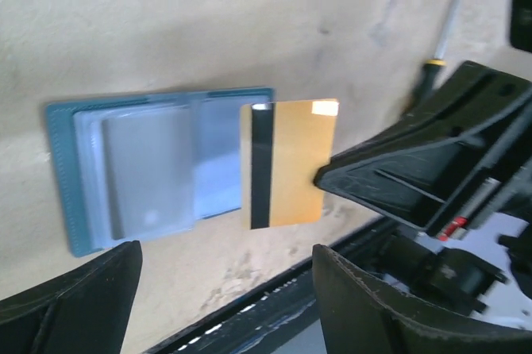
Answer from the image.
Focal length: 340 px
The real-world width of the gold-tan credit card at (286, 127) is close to 0.053 meters.
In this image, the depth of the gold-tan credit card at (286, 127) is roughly 0.187 meters.
